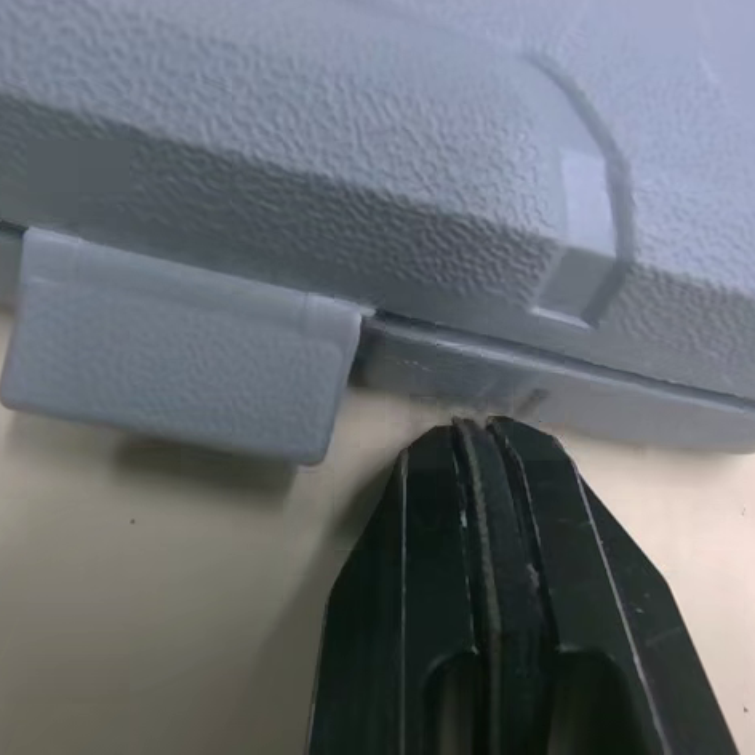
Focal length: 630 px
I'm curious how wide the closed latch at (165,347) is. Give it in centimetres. 1.9
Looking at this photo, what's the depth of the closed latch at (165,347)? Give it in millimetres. 70
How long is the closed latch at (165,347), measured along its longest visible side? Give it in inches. 1.4
